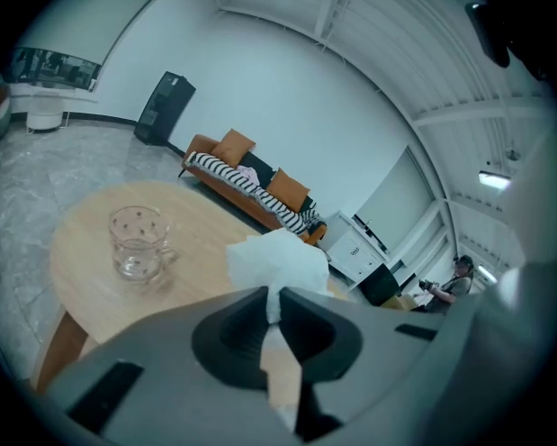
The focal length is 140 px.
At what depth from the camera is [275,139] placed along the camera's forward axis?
1642mm

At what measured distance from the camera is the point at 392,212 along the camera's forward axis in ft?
7.097

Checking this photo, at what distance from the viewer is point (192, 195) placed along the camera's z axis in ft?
1.394

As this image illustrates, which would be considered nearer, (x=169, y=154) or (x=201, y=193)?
(x=201, y=193)

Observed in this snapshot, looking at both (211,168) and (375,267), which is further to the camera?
(375,267)

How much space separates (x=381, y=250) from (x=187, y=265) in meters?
2.309

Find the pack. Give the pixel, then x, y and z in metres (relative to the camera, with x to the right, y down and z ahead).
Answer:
(277, 259), at (-0.001, 0.030, 0.108)

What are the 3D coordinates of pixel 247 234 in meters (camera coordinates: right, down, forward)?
(-0.113, 0.042, 0.476)

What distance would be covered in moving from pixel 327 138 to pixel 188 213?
1.942m

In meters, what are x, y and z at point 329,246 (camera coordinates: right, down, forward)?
(0.682, 0.312, 1.736)

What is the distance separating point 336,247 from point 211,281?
1714mm

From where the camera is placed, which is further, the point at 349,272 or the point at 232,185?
the point at 349,272

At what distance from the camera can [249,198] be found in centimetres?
127.4

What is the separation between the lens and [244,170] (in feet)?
5.071

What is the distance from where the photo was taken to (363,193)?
1912 mm

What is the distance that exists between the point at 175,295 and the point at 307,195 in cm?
179.4

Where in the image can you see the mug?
(139, 245)

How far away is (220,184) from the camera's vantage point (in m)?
1.222

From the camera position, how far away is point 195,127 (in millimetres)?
1542
